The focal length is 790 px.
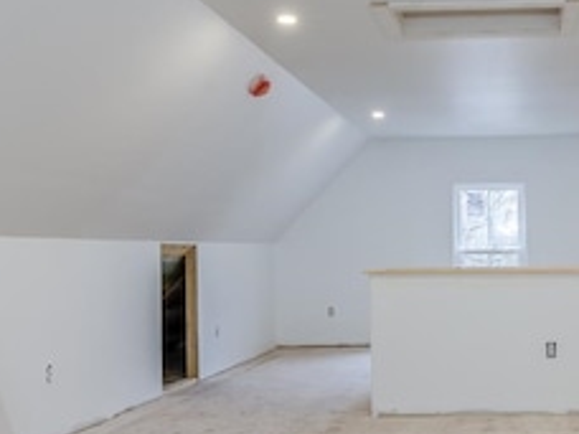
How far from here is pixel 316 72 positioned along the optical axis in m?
5.27

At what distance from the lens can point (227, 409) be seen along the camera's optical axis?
5192 mm

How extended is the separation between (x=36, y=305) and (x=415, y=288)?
2.01 metres

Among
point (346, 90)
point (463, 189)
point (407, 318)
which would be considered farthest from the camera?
point (463, 189)

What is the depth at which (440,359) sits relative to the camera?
469 centimetres

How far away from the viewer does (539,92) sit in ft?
18.7

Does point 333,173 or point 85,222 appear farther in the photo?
point 333,173

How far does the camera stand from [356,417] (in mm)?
4714

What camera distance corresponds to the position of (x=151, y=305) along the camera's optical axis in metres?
5.72

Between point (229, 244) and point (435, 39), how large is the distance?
346 centimetres

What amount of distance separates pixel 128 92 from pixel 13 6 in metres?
1.02

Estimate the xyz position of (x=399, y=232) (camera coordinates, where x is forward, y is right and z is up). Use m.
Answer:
(8.23, 1.16, -0.16)

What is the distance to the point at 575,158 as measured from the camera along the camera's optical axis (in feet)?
25.6

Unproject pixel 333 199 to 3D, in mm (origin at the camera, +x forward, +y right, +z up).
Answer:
(8400, 496, 175)

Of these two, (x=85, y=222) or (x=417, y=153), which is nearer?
(x=85, y=222)

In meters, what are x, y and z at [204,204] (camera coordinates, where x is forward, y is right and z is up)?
(6.05, -0.56, 0.08)

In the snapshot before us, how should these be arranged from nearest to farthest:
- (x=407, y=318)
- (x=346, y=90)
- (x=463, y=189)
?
(x=407, y=318)
(x=346, y=90)
(x=463, y=189)

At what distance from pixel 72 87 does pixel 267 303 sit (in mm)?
4862

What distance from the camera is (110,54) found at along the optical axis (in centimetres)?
370

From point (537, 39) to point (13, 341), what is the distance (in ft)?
10.1

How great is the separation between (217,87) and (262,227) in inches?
122

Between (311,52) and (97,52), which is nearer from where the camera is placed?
(97,52)

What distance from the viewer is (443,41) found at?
4.38 m
